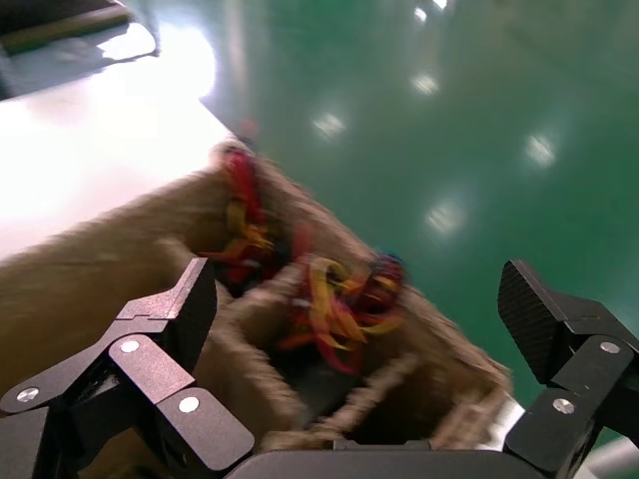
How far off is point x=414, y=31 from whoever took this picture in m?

2.56

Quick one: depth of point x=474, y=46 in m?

2.45

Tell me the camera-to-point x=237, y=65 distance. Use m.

2.37

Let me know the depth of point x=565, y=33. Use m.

2.53

